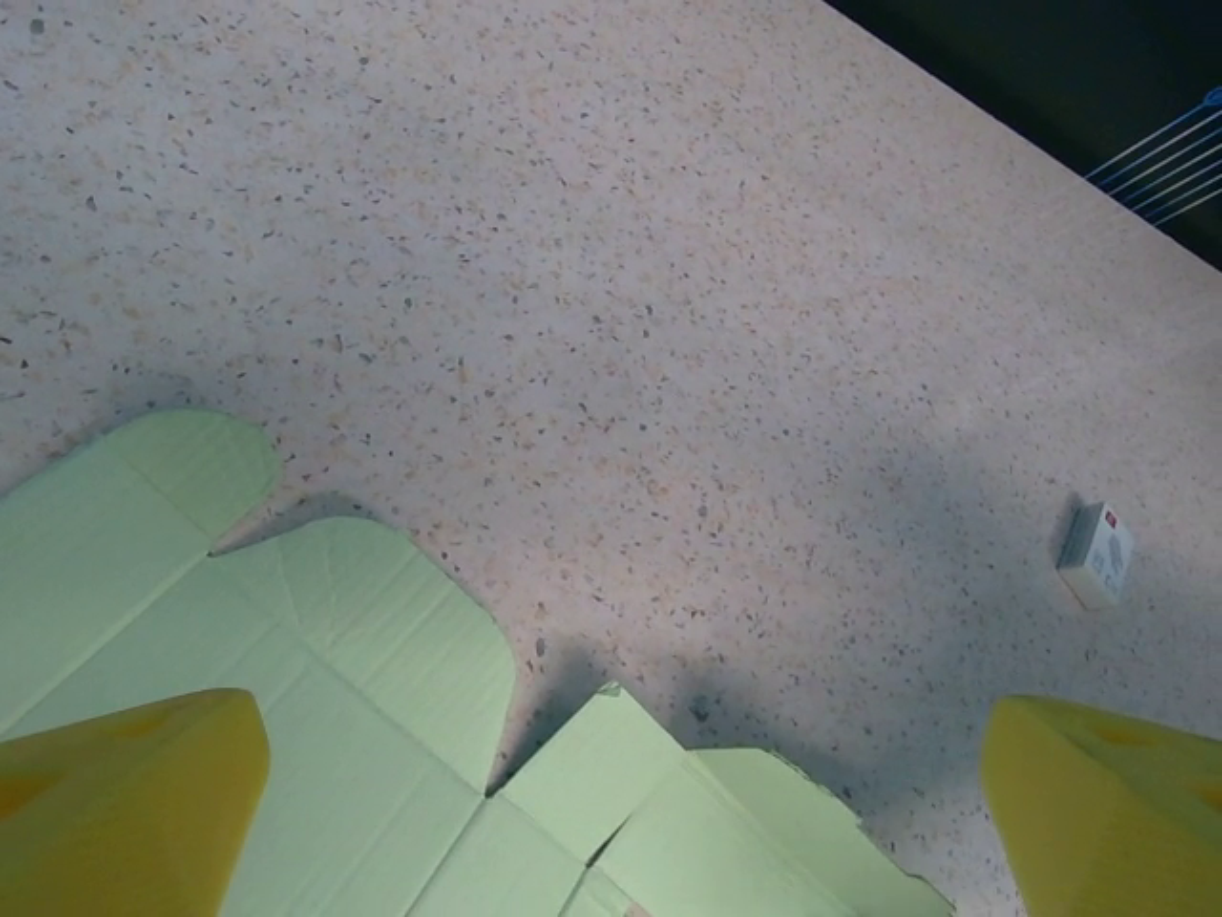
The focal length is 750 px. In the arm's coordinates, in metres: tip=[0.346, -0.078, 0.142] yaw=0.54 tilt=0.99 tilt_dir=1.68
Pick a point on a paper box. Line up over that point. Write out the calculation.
Paper box: pixel (379, 673)
Spot straight below the gripper: (359, 745)
Gap right in the picture ≈ 0.003 m
Gap up in the picture ≈ 0.019 m
Picture right, in the arm's axes = (cos(yaw), sin(yaw)) = (cos(0.54), sin(0.54)) = (0.858, 0.514)
Picture up, in the arm's axes = (-sin(yaw), cos(yaw)) = (-0.514, 0.858)
Move = gap right * picture right + gap up * picture up = 0.003 * (0.858, 0.514) + 0.019 * (-0.514, 0.858) = (-0.007, 0.018) m
Target = tip + move = (0.346, -0.078) + (-0.007, 0.018) = (0.339, -0.060) m
Length of the move = sqrt((-0.007)^2 + 0.018^2) = 0.019 m
Lined up before the move (within 0.02 m)? 0.019 < 0.02, so yes
